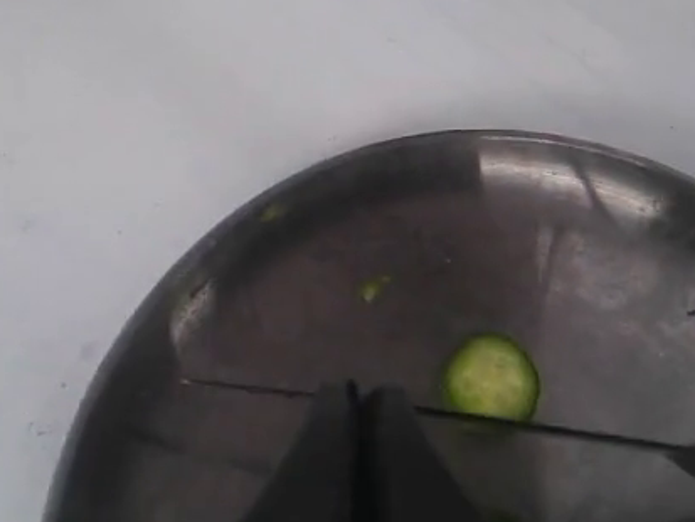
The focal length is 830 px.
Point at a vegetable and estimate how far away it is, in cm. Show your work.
Location: (490, 378)
Endpoints: (444, 368), (539, 382)
Span in the image = √((539 - 444)² + (382 - 368)²) = 96 px
Actual span ≈ 2.8 cm
Depth = focal length × actual span / span in the image = 830 × 2.8 / 96 = 24.2 cm
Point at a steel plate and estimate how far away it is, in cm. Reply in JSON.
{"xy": [673, 322], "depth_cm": 26.5}
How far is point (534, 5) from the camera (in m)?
0.337
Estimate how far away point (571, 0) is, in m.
0.340
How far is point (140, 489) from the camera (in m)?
0.220
